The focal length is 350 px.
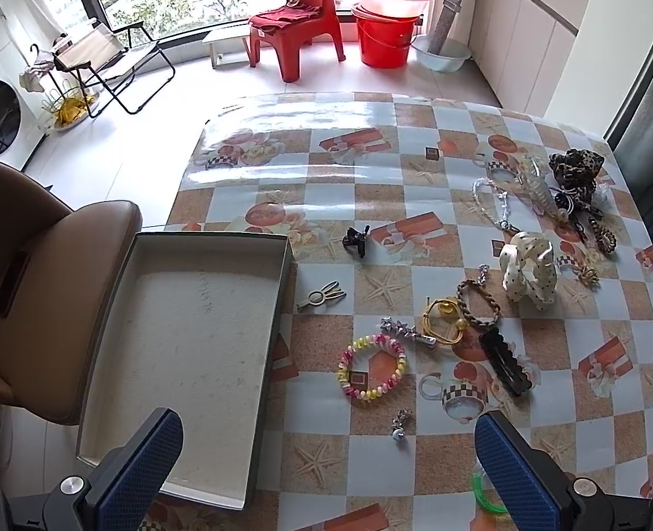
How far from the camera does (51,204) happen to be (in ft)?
2.09

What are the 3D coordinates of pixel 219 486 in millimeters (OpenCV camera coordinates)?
(-109, 217, 285)

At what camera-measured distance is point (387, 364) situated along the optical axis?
345 millimetres

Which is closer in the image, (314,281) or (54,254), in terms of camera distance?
(314,281)

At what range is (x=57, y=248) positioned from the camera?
24.06 inches

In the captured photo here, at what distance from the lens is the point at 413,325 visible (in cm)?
36.5

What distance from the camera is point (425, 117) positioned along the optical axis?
0.53 m

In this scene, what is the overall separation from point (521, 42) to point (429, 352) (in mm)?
1370

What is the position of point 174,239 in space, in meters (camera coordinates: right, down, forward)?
(-0.190, -0.036, 0.409)

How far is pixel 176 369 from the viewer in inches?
13.66

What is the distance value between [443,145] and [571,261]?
25.5cm

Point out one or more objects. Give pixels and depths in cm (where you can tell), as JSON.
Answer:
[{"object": "checked patterned oilcloth", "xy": [380, 168], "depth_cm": 48.1}, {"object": "black hair clip", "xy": [506, 360], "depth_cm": 33.3}, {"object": "empty grey box", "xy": [187, 360], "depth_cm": 35.2}, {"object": "pastel coil bracelet", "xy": [371, 372]}, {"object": "yellow band", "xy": [445, 319]}, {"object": "polka-dot scrunchie", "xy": [530, 268], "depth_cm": 35.4}]

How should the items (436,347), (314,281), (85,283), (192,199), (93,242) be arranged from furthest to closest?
(93,242) → (85,283) → (192,199) → (314,281) → (436,347)

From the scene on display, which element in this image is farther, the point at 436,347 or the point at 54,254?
the point at 54,254

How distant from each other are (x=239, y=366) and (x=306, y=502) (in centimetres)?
15.7

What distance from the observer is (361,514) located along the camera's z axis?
0.27 metres

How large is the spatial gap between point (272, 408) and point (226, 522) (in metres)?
0.13

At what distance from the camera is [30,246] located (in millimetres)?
625
